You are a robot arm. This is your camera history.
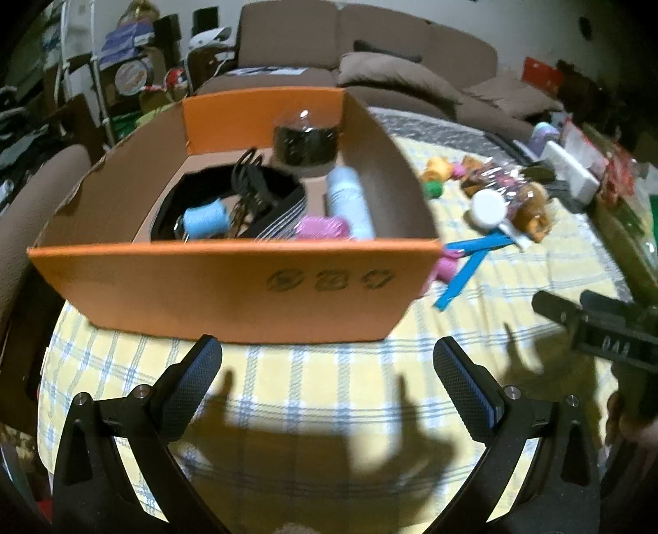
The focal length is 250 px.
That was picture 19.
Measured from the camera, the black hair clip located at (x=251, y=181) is 0.20 metres away.
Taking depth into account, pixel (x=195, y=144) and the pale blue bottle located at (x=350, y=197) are 0.26 metres apart.
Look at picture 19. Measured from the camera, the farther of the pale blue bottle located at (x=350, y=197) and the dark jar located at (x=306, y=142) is the dark jar.
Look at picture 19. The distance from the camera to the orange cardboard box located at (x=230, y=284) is 0.10 metres.
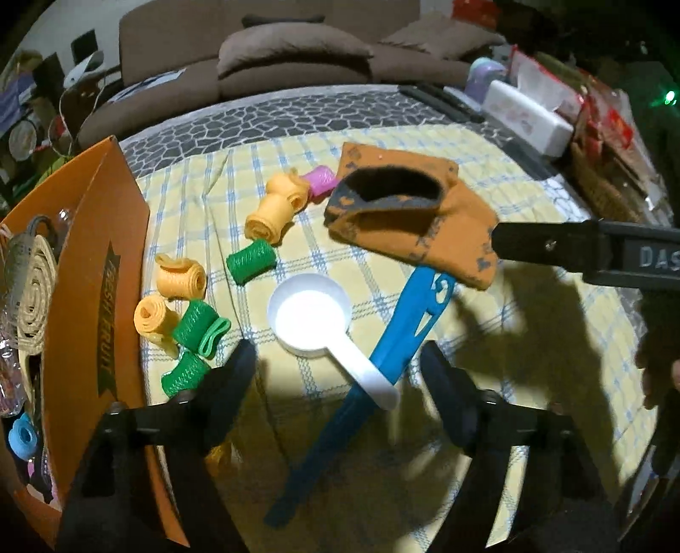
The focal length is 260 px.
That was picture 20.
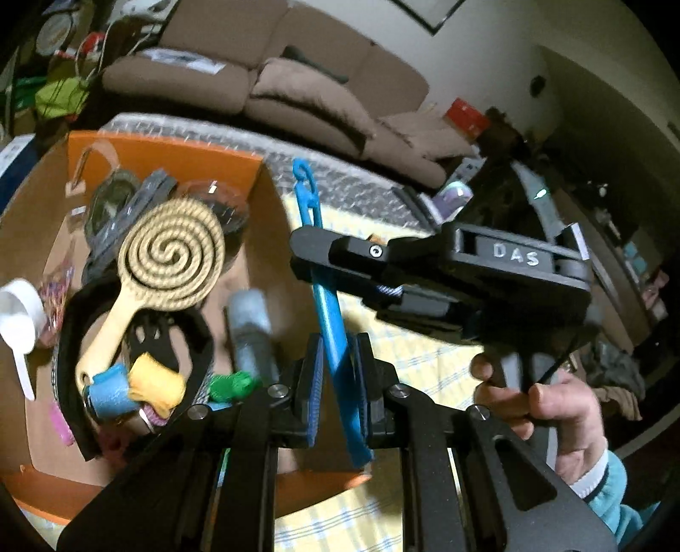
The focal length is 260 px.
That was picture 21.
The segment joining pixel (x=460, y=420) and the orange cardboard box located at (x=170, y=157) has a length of 0.29 metres.
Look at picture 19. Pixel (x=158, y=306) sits 0.11 metres from the camera.
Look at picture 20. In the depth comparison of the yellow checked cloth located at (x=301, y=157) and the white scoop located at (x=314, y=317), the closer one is the white scoop.
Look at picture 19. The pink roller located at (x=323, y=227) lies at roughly 0.14 metres from the camera.
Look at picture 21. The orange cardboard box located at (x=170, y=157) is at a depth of 0.20 metres.
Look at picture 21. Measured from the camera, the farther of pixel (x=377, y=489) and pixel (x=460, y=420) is pixel (x=377, y=489).
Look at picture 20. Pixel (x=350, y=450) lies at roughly 0.12 metres from the camera.
